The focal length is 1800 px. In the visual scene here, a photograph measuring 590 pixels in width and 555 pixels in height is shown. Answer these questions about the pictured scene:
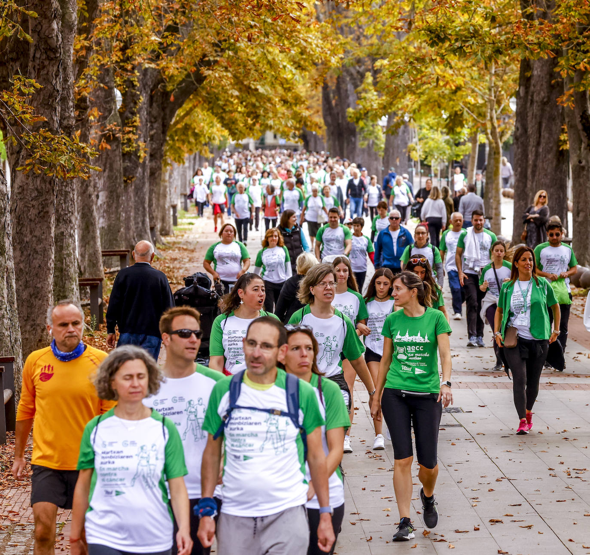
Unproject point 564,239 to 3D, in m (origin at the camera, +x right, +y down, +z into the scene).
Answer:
(5.19, -0.74, 34.78)

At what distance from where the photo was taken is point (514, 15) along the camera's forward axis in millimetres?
43781

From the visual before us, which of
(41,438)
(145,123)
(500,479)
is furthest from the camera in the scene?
(145,123)

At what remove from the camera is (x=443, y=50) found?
3259 cm

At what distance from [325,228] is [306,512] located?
1907cm

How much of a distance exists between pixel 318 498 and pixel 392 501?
576 centimetres

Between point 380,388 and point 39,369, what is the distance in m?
3.41

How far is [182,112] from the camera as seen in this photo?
6147 centimetres

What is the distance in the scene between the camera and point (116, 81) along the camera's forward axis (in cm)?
3875

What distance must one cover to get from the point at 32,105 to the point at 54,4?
1365 mm

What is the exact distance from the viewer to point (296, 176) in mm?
61562

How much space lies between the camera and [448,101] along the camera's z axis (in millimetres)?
53906

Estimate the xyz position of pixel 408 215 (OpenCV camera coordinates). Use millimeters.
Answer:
(4855, -2653, 77375)

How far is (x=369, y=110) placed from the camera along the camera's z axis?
1997 inches

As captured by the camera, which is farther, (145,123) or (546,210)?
(145,123)

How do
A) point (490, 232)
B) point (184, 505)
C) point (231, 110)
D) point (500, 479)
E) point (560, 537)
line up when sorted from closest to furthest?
point (184, 505) < point (560, 537) < point (500, 479) < point (490, 232) < point (231, 110)

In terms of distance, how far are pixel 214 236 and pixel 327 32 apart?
57.6 feet

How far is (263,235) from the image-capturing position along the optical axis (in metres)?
64.7

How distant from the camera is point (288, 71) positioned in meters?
48.1

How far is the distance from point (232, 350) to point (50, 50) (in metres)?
8.60

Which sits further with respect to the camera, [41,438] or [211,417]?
[41,438]

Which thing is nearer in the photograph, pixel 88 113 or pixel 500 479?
pixel 500 479

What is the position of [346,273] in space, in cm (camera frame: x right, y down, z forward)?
(47, -4, 1641)
